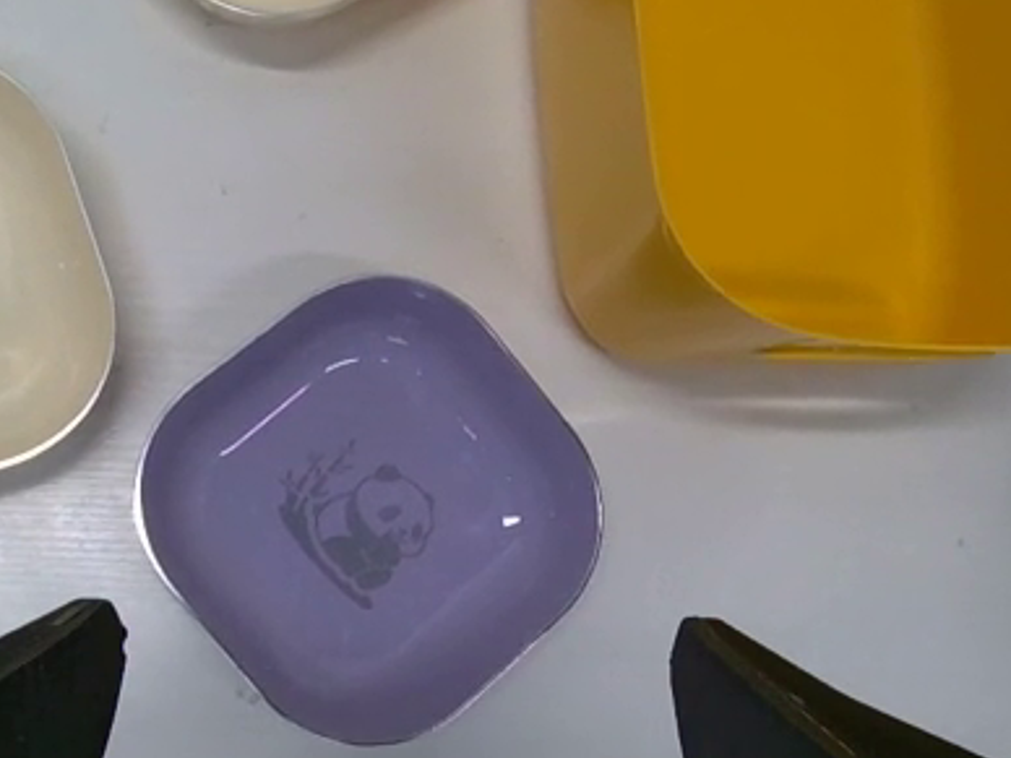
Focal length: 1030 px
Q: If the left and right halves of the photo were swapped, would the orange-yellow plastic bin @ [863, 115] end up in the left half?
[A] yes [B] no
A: [A]
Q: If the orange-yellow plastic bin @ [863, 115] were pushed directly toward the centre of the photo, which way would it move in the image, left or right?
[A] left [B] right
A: [A]
